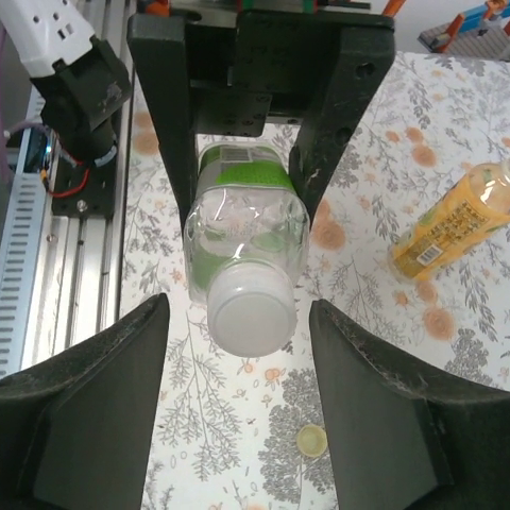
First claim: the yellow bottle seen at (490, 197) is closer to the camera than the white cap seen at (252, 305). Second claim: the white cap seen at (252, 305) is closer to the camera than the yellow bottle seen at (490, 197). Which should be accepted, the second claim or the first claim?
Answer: the second claim
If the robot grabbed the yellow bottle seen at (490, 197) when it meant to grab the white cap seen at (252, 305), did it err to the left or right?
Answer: right
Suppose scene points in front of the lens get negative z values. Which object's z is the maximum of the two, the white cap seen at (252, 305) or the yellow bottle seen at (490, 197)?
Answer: the white cap
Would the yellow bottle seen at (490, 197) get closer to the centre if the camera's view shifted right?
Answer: yes
